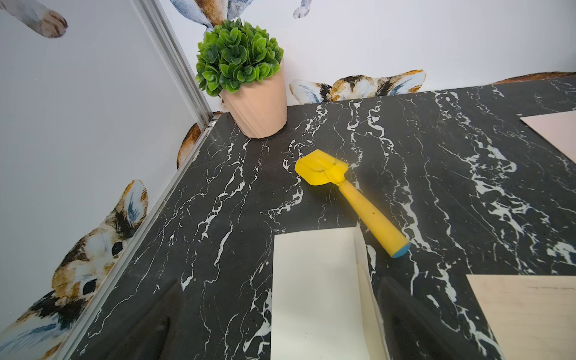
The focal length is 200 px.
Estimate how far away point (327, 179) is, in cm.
29.1
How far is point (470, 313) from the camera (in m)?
0.186
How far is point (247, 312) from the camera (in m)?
0.226
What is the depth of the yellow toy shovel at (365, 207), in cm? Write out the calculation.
Physical size ≈ 18.7 cm
Opposite edges: (307, 155), (409, 246)
Size in pixels = sqrt((409 - 307)^2 + (246 - 155)^2) = 137 px
Distance from the camera = focal length * physical size / size in pixels = 200 * 18.7 / 137 = 27.3 cm
